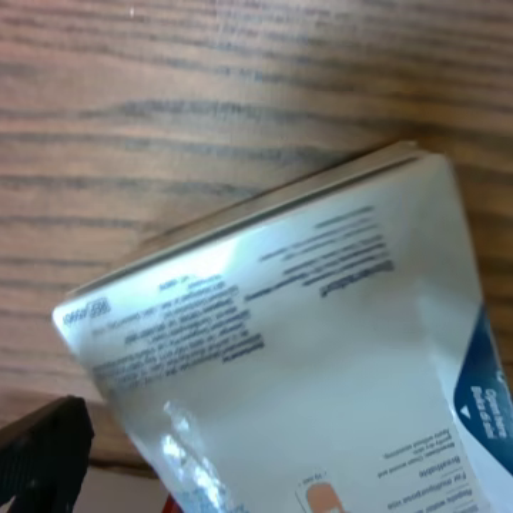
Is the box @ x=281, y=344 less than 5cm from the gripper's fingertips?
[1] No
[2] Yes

2

